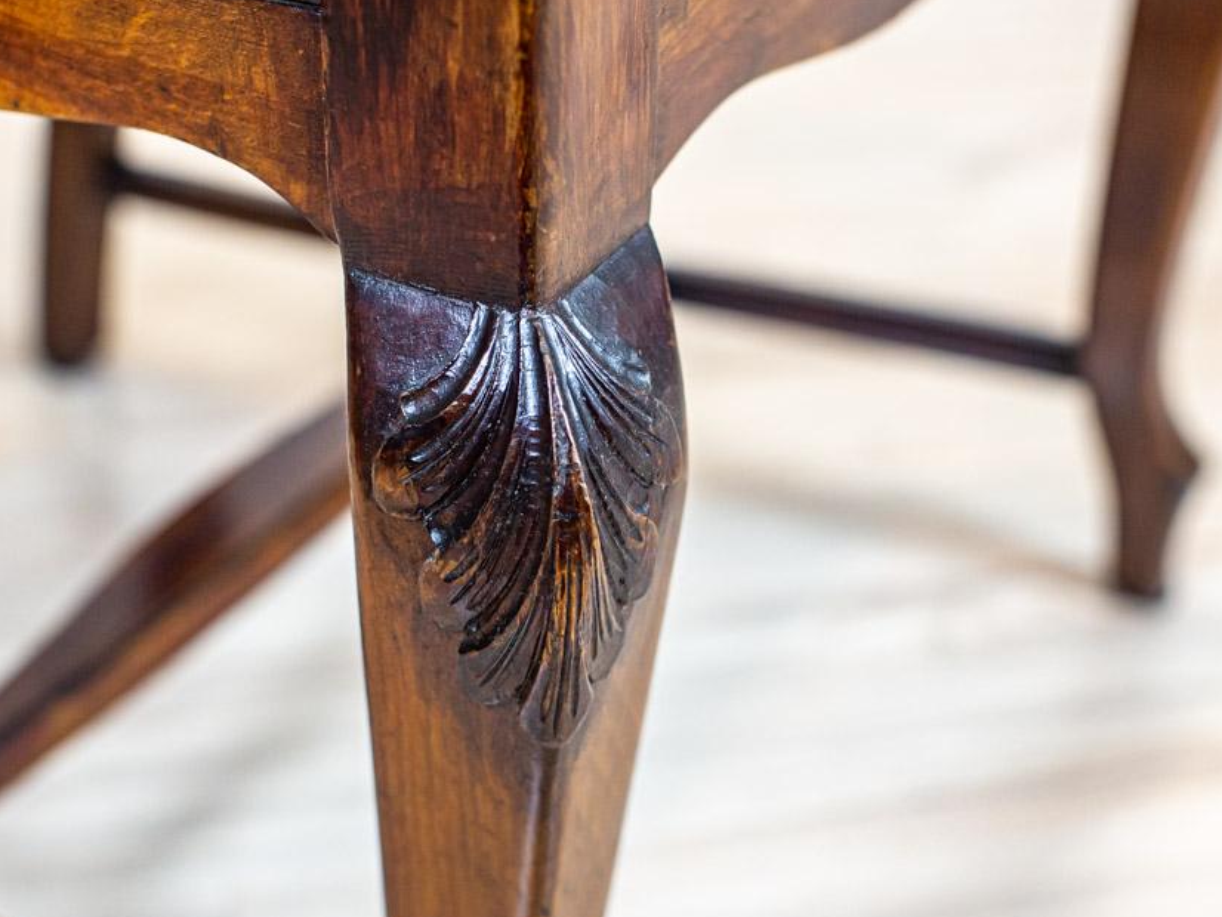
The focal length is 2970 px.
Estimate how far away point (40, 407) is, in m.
1.469
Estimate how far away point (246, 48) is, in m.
0.858
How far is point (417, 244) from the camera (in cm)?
84.2
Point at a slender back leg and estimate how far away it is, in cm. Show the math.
Position in the image: (74, 240)
Endpoints: (65, 367), (82, 124)
Size in the image = √((82 - 65)² + (367 - 124)²) = 244 px
True size ≈ 11.9 cm
Depth = focal length · true size / size in the image = 2970 · 11.9 / 244 = 144.8 cm
